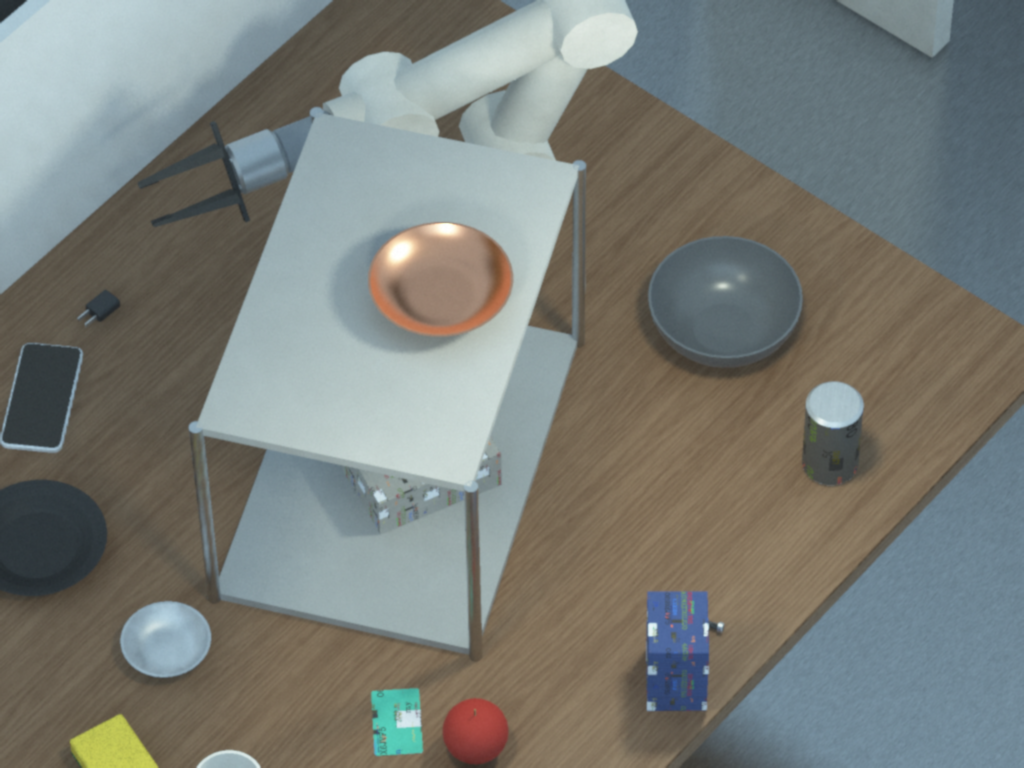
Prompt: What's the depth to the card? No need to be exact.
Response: The camera is 17 feet from the card.

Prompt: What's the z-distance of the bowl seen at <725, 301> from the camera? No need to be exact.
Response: Around 18 feet.

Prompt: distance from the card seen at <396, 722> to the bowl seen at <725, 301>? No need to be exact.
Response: Looks like 2 feet.

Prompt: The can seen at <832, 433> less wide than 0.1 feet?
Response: no

